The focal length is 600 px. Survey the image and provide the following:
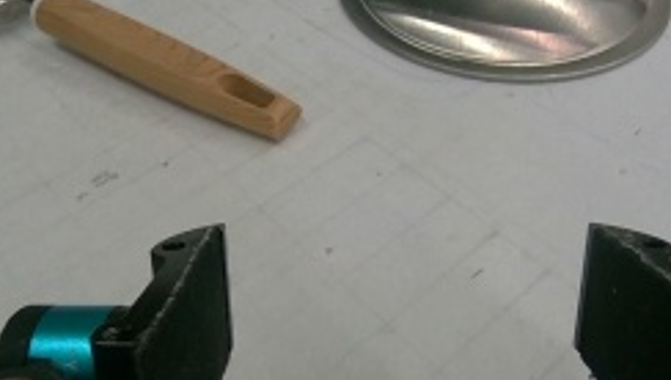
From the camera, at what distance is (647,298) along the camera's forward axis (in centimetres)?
8.3

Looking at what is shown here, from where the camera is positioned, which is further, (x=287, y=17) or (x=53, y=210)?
(x=287, y=17)

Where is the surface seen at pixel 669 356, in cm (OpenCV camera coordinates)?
(4.5, 2.2, 7.8)

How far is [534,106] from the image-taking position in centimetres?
22.4

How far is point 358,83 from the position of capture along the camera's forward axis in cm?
23.6

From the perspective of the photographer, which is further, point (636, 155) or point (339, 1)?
point (339, 1)

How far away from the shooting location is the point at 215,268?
4.04 inches

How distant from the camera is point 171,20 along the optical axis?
0.271 m

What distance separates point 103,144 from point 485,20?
15.8cm

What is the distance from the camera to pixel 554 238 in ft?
0.595

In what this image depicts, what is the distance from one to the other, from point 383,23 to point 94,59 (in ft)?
0.384

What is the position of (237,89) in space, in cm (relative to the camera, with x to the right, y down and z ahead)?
(-3.5, -3.5, 21.7)

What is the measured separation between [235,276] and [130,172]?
0.061 metres

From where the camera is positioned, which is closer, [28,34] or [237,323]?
[237,323]

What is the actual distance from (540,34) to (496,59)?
0.024 meters

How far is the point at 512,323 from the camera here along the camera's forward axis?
16.2 cm

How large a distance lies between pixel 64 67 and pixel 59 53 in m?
0.011

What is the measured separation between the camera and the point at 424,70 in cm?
24.1

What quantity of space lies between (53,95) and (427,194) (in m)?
0.151

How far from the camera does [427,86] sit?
234mm

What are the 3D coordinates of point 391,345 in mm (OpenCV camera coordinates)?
(15, 42, 159)

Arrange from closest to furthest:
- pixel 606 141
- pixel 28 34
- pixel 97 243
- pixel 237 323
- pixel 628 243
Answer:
pixel 628 243
pixel 237 323
pixel 97 243
pixel 606 141
pixel 28 34

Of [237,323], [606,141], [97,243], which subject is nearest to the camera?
[237,323]
